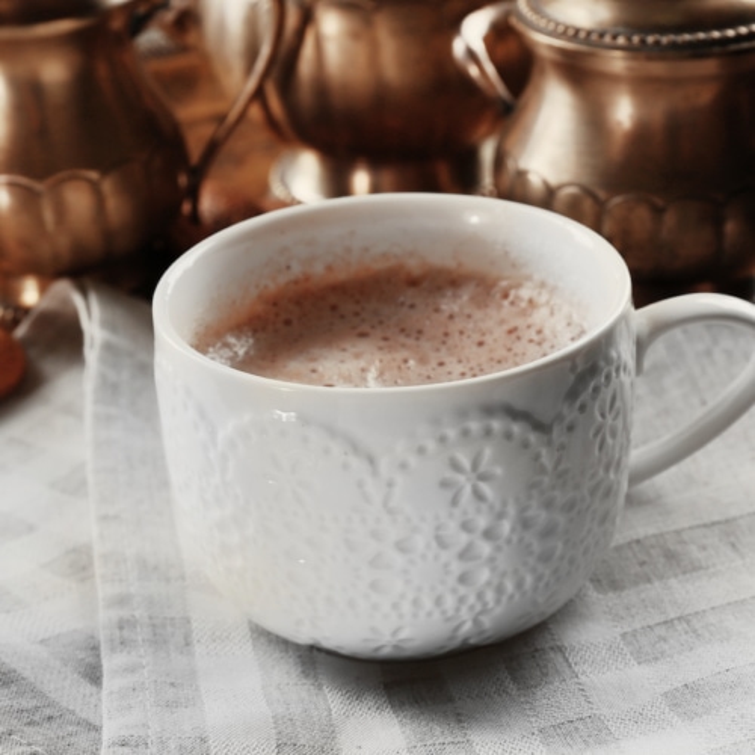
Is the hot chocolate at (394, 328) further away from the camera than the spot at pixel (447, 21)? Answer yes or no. no
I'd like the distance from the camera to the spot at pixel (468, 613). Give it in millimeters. 373 millimeters
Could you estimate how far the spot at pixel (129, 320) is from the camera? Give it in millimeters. 511 millimeters
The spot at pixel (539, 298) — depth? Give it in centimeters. 41.7 centimeters
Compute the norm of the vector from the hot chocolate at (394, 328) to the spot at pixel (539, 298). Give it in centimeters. 3.0 centimeters
